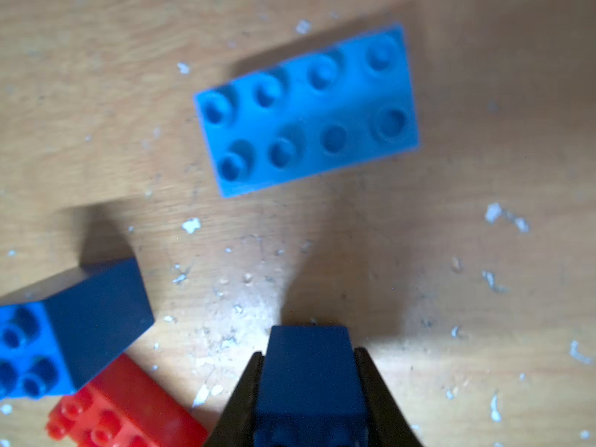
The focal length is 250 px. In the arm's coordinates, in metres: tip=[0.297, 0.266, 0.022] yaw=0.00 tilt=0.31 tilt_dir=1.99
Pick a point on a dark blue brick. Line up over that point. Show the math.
Dark blue brick: pixel (319, 114)
Going straight down, the gripper lands at: (302, 364)
Error right in the picture ~ 0.005 m
Error up in the picture ~ 0.082 m
Picture right, in the arm's axes = (cos(yaw), sin(yaw)) = (cos(0.00), sin(0.00)) = (1.000, 0.000)
Picture up, in the arm's axes = (-sin(yaw), cos(yaw)) = (0.000, 1.000)
Move = error right * picture right + error up * picture up = 0.005 * (1.000, 0.000) + 0.082 * (0.000, 1.000) = (0.005, 0.082) m
New position = tip + move = (0.297, 0.266) + (0.005, 0.082) = (0.302, 0.348) m
Distance to move = sqrt(0.005**2 + 0.082**2) = 0.082 m
Lined up before moving (within 0.02 m)? 0.082 >= 0.02, so no
